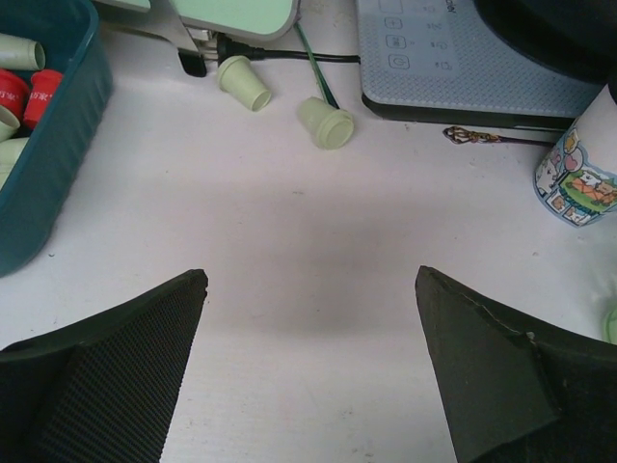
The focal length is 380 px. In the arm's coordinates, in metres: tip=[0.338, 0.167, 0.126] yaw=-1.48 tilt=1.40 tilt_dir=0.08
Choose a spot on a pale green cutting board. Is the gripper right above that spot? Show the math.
Pale green cutting board: pixel (264, 19)
Spot straight below the gripper: (296, 348)
Error right in the picture ≈ -0.031 m
Error up in the picture ≈ 0.248 m
Picture right, in the arm's axes = (cos(yaw), sin(yaw)) = (cos(-1.48), sin(-1.48)) = (0.091, -0.996)
Picture up, in the arm's axes = (-sin(yaw), cos(yaw)) = (0.996, 0.091)
Move = error right · picture right + error up · picture up = -0.031 · (0.091, -0.996) + 0.248 · (0.996, 0.091) = (0.244, 0.053) m
New position = tip + move = (0.338, 0.167) + (0.244, 0.053) = (0.582, 0.220) m
Distance to move = √(0.244² + 0.053²) = 0.250 m
Lined up (within 0.02 m)? 0.250 ≥ 0.02, so no
